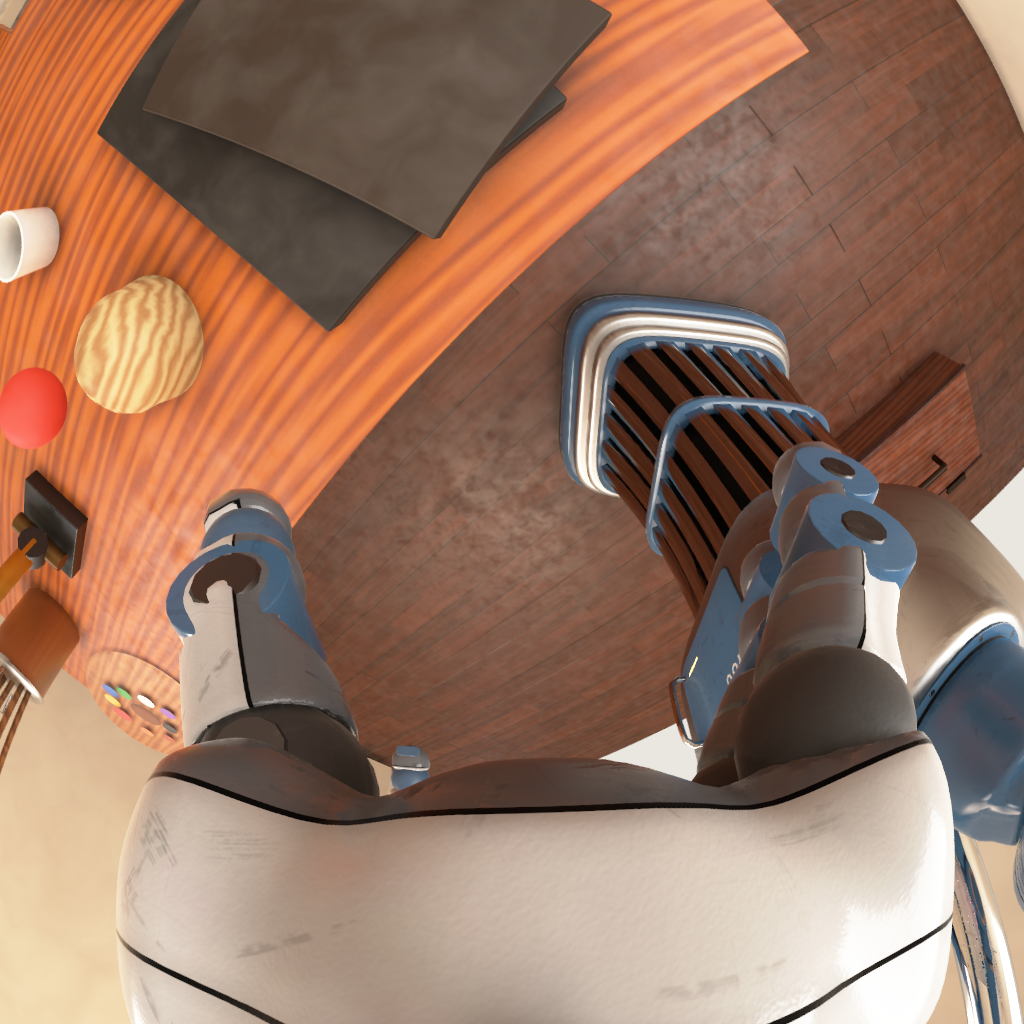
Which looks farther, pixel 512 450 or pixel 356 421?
pixel 512 450

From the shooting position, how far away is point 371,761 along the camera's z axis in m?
2.171

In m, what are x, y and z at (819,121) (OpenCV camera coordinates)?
(0.752, -0.955, 0.687)

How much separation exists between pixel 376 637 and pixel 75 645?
1160 millimetres

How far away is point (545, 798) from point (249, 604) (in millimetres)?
60

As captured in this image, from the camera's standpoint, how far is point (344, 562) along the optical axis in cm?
145.8

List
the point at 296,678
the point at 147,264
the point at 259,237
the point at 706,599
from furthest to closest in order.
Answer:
the point at 706,599 → the point at 147,264 → the point at 259,237 → the point at 296,678

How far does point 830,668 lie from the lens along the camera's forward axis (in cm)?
4.4

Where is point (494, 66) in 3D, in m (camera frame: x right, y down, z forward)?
(-0.010, -0.256, 0.184)

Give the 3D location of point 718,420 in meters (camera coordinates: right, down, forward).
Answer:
(0.309, -0.137, 0.648)

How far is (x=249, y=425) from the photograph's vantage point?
371mm

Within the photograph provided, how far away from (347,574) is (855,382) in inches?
67.05

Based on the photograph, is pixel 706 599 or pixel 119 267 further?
pixel 706 599

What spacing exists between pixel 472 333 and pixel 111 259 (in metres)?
0.853

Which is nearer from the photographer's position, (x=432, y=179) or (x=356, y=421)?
(x=432, y=179)

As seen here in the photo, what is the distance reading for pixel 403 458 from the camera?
1.245m

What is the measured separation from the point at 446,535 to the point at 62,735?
5.799 ft

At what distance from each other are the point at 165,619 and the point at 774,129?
1.543m

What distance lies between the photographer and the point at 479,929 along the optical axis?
2.2 cm

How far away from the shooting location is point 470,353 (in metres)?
1.083

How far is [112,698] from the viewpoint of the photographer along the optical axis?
67.9 cm

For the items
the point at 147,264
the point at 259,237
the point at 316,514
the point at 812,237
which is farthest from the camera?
the point at 316,514

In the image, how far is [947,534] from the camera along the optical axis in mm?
313
